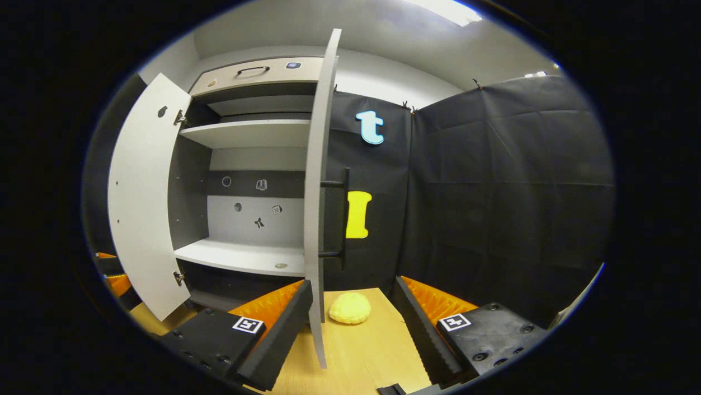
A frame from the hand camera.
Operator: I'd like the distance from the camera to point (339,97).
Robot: Roughly 1.012 m.
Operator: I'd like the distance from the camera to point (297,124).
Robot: Roughly 0.420 m.
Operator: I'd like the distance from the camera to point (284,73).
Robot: Roughly 0.376 m.
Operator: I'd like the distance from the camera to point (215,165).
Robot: Roughly 0.581 m.
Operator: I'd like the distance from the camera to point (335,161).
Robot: Roughly 0.995 m.
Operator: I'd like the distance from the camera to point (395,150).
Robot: Roughly 1.077 m.
